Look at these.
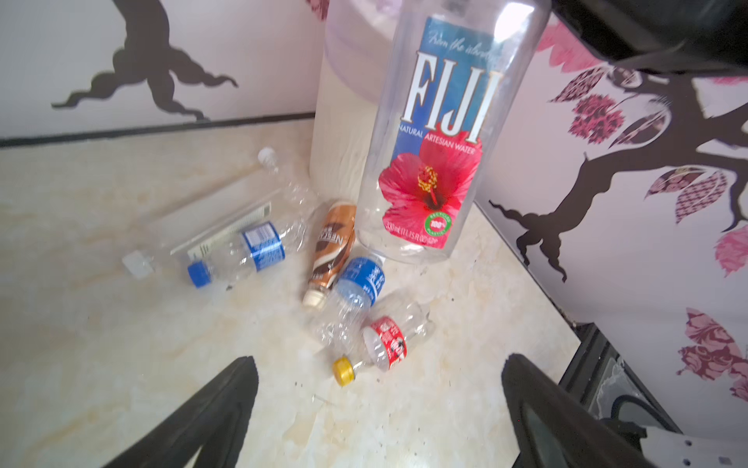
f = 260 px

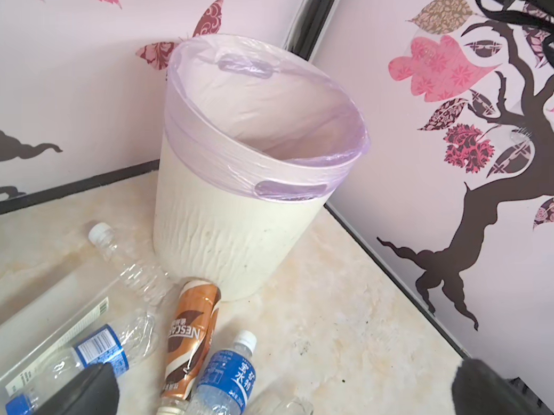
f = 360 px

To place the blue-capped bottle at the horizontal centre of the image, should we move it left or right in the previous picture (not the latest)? right
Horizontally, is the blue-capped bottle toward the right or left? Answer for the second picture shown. left
